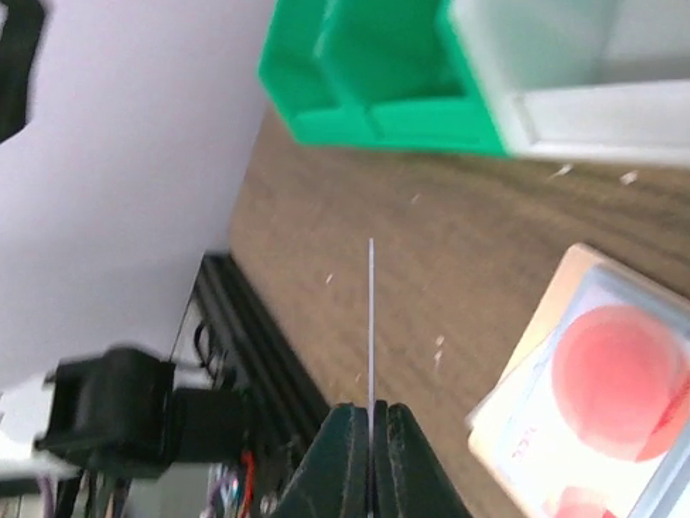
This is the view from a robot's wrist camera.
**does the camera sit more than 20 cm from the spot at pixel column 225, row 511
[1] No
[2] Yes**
2

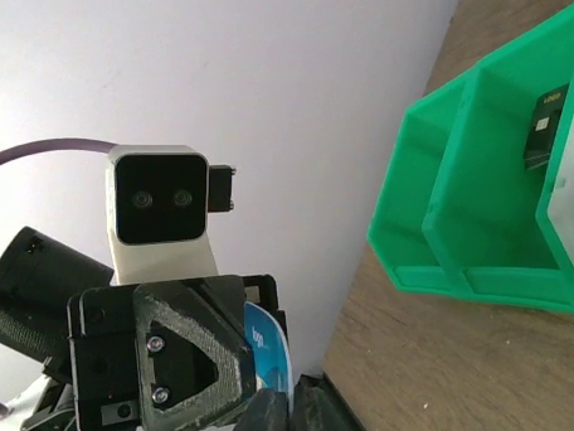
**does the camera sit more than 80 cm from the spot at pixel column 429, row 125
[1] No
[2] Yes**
1

